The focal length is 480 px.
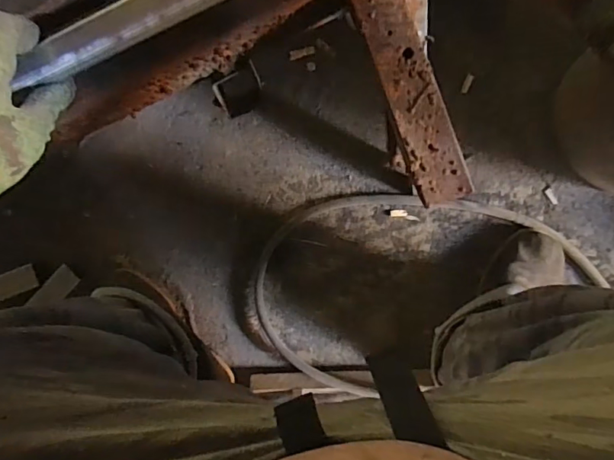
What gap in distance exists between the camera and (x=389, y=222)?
29.78 inches

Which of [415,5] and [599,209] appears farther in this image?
[599,209]

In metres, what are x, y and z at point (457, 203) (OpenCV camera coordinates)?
(0.225, -0.039, 0.743)

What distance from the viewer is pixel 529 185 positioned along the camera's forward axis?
2.392 ft

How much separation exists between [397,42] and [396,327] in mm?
478

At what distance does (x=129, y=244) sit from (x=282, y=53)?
0.39 m

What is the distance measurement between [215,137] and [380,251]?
32.0 centimetres

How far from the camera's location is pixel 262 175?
0.77 meters

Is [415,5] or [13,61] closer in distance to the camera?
[13,61]

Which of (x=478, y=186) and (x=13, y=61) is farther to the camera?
(x=478, y=186)

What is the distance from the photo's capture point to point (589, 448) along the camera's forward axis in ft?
1.06

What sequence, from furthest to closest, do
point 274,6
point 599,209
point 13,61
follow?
point 599,209 > point 274,6 > point 13,61

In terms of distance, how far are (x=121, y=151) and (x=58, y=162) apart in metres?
0.10

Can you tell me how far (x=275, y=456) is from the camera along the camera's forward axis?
0.34 m

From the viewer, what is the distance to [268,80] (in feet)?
2.51

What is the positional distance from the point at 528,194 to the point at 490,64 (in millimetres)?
196

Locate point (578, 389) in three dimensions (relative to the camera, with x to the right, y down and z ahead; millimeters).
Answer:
(201, 119, 362)

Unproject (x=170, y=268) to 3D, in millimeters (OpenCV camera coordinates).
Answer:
(-224, 64, 783)

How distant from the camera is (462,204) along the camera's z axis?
739 millimetres

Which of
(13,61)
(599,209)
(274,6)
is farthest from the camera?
(599,209)

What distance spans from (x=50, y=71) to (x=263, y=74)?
1.380 ft

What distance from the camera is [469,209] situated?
0.74 meters

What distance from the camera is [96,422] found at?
32.5 cm
